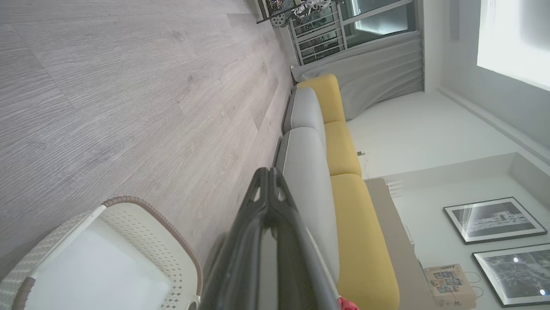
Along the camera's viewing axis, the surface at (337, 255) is 1.28 m out.
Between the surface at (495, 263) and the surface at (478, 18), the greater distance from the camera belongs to the surface at (478, 18).
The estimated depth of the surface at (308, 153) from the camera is 1.54 m.
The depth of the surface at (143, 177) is 0.56 m.
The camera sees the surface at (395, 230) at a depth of 1.77 m.
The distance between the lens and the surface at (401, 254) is 1.58 m.
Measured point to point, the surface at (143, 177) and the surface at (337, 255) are 1.19 m apart.
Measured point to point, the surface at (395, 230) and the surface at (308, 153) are 1.05 m apart.
